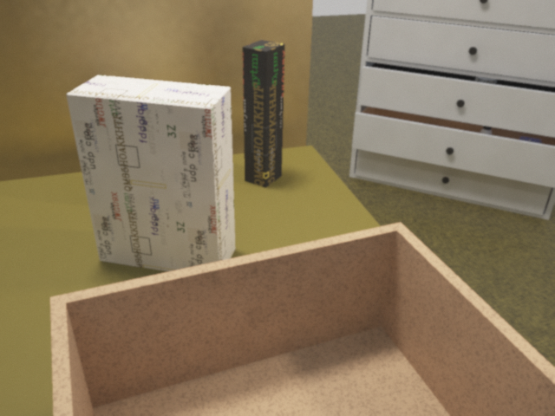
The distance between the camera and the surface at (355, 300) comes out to 49.6 centimetres.
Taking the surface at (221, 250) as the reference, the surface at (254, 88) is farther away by 12.2 centimetres.
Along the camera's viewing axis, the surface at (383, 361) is 49.0 centimetres out.
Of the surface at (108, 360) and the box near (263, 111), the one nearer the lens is the surface at (108, 360).
